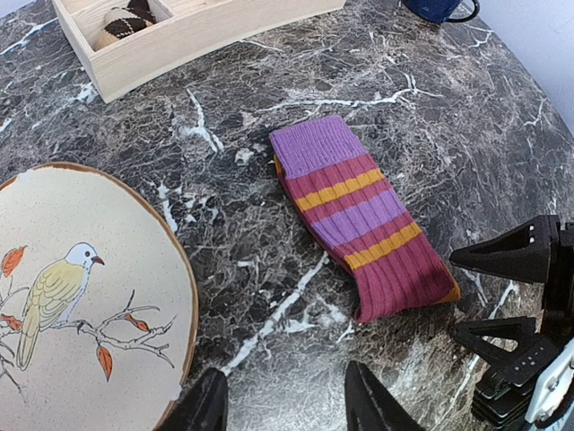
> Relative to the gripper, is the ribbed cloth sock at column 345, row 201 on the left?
No
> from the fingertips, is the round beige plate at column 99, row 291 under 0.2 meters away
Yes
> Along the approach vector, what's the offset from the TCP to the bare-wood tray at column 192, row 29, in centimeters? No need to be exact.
20 centimeters forward.
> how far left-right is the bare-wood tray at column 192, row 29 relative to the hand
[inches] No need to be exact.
Maybe 3 inches left.
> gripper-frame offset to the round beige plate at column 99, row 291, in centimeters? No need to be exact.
It's 12 centimeters left, 3 centimeters down and 7 centimeters forward.
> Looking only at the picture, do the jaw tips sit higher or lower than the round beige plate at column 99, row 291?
In the picture, the jaw tips appear lower than the round beige plate at column 99, row 291.
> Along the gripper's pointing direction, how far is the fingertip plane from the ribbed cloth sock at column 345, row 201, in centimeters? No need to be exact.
Estimated 15 centimeters.
